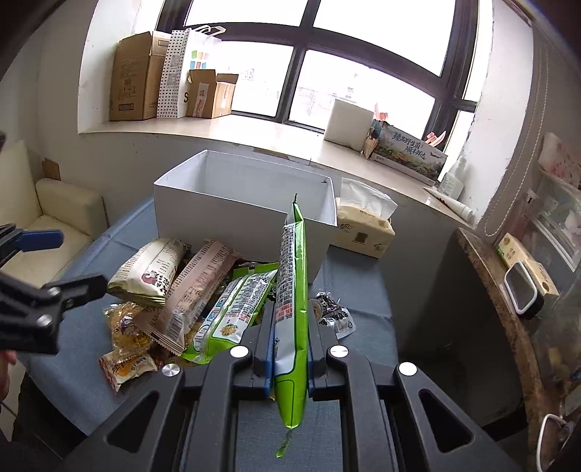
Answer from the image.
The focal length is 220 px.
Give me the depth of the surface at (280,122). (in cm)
92.2 cm

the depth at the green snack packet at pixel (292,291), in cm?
10.4 cm

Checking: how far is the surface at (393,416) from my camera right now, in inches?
2.1 in

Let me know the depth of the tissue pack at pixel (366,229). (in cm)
43.7 cm

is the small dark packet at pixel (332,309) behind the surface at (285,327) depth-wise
yes

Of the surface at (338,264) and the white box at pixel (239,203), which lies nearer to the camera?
the white box at pixel (239,203)

